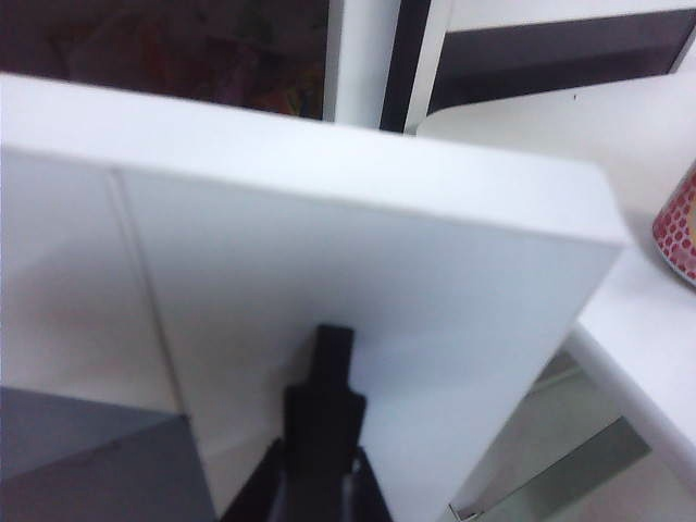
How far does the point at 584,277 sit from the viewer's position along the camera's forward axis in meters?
0.090

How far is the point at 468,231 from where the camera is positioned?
80 mm

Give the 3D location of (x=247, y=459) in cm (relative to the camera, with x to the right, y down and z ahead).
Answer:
(-2.5, 4.5, 11.2)

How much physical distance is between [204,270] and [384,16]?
0.747ft

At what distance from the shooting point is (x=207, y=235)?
7.6cm

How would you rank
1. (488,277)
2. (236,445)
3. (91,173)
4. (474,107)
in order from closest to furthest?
(91,173), (488,277), (236,445), (474,107)

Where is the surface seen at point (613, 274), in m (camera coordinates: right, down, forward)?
(0.120, 0.006, 0.232)

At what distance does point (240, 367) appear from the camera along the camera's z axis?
96 millimetres

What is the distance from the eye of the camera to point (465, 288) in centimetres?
8.8

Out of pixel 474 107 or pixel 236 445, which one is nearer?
pixel 236 445

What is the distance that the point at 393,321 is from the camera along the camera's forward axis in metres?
0.092

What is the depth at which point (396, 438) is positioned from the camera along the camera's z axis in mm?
116

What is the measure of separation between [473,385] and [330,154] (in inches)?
2.44

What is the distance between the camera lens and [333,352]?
0.089m

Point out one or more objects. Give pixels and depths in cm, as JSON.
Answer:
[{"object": "white panel", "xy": [360, 295], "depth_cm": 8.7}]

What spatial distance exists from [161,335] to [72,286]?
0.017m

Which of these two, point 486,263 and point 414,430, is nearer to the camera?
point 486,263

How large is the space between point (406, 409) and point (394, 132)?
0.236 m
